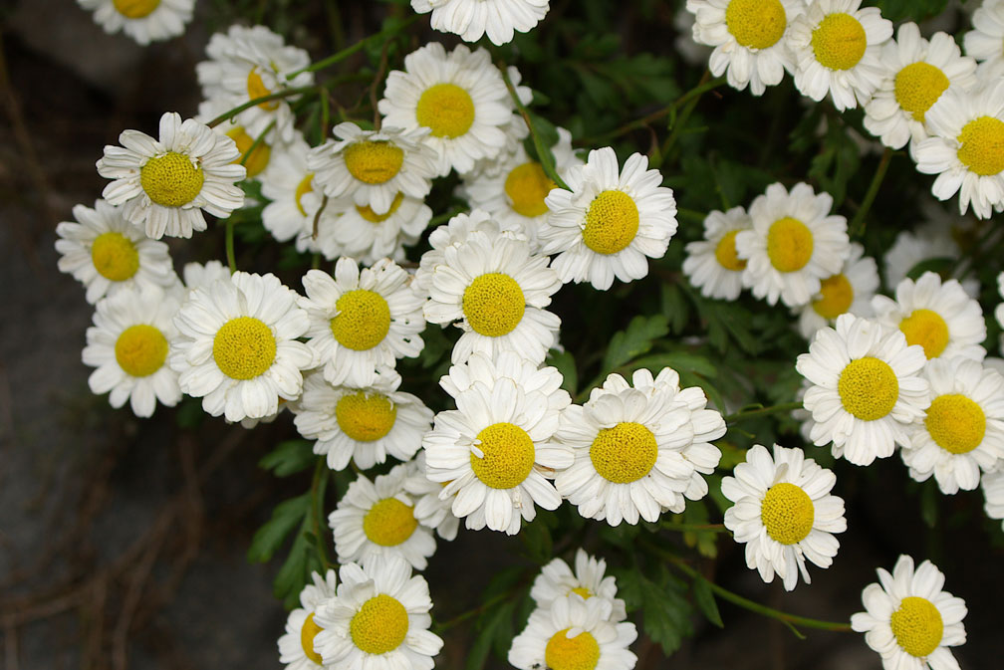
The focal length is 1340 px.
Operator: What's the depth to the small daisy located at (172, 176), in centimetres? Return JSON.
Robot: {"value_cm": 17.1}
Operator: The daisy flower located at (638, 448) — depth, in centimetres? Return JSON.
Robot: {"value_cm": 16.4}
Operator: Looking at this photo, is point (892, 268) or the yellow disc floret located at (624, 452) farther from where the picture was taken? Return JSON.
Robot: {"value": "point (892, 268)"}
